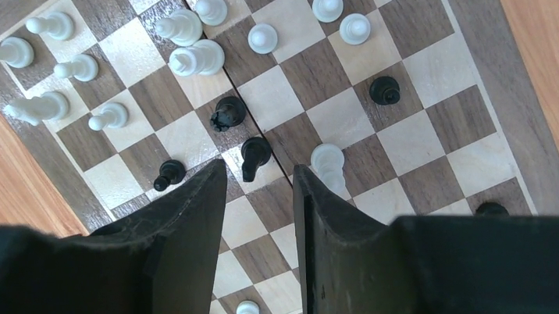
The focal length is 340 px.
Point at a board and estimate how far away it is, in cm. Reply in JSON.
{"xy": [483, 59], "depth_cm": 17.8}
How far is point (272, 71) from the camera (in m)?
0.189
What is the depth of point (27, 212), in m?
0.261
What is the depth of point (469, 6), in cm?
17.1
